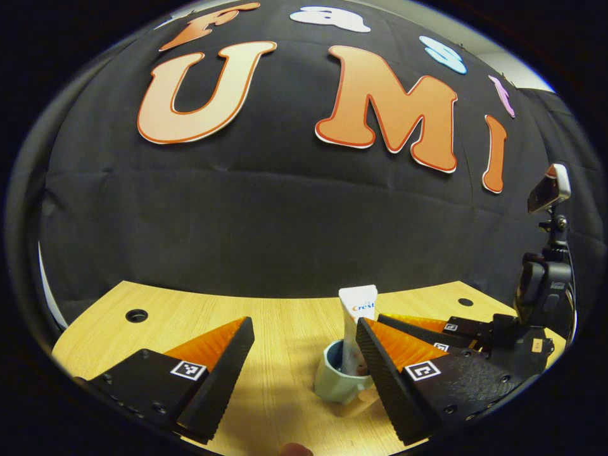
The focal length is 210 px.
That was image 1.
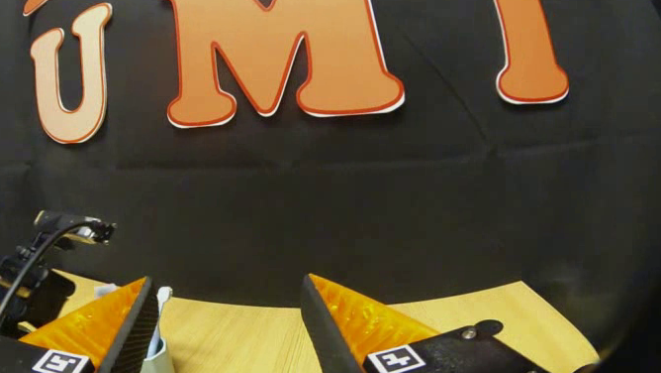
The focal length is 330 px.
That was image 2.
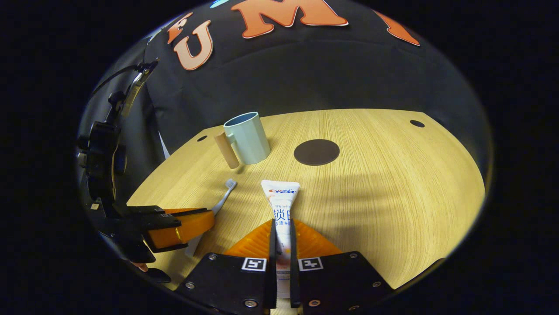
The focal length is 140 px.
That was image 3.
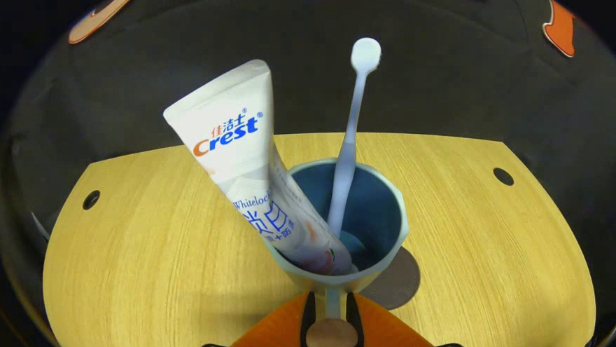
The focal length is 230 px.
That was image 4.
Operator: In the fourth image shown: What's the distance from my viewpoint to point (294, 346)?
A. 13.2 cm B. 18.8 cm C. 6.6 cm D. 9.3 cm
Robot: C. 6.6 cm
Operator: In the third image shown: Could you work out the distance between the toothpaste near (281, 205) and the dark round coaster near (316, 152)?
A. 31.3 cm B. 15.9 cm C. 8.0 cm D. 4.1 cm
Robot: B. 15.9 cm
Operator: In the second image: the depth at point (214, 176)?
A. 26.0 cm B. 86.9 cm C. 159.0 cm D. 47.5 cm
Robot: D. 47.5 cm
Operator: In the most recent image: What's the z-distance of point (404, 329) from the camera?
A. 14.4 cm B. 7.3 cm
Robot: B. 7.3 cm
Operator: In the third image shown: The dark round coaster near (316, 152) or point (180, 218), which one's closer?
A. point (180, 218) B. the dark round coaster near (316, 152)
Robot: A. point (180, 218)
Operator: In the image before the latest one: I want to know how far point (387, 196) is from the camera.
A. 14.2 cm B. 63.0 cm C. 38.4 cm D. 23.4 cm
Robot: A. 14.2 cm
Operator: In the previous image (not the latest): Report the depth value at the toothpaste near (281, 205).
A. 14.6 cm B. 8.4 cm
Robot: A. 14.6 cm
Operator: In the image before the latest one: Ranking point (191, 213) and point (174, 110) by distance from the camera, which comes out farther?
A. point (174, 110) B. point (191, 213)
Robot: A. point (174, 110)
